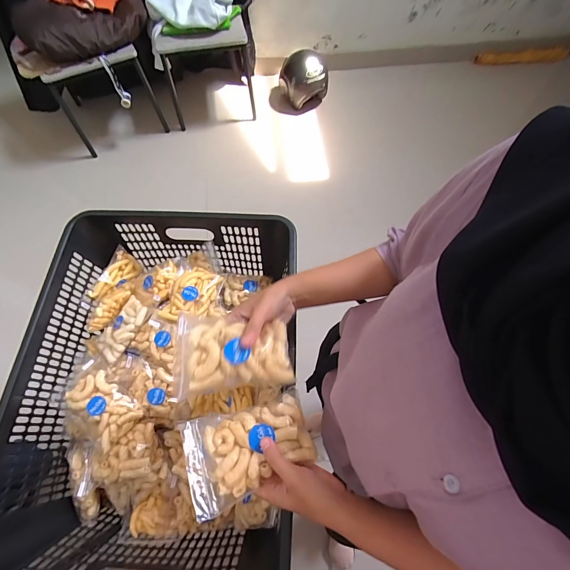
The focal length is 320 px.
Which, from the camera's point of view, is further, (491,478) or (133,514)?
(133,514)

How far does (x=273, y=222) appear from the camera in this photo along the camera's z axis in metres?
0.597

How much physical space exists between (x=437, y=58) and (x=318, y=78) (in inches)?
36.89

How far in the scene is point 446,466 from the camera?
221 mm

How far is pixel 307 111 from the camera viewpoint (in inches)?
80.02

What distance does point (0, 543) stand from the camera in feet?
1.459

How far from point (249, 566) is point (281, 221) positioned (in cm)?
65.1

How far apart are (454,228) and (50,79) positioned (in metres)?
1.888

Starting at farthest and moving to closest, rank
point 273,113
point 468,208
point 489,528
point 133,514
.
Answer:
point 273,113 > point 133,514 > point 468,208 > point 489,528

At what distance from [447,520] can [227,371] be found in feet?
0.740

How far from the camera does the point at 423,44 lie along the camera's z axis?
2.040 meters

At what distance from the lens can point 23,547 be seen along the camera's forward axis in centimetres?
45.7

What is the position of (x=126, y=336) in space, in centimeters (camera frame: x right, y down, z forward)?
(-28.5, 9.4, 57.8)

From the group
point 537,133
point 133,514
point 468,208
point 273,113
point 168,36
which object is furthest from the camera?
point 273,113

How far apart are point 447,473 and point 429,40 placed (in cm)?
259.6

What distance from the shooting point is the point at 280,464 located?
0.328 m

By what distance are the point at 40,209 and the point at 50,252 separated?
11.59 inches

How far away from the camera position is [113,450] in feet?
1.731

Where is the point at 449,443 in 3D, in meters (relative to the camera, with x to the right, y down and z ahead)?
(0.114, 0.110, 0.223)

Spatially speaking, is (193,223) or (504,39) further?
(504,39)

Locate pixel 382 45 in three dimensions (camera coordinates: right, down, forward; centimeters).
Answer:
(60.8, -149.3, 200.1)

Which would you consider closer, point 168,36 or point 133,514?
point 133,514

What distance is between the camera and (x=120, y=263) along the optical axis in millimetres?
668
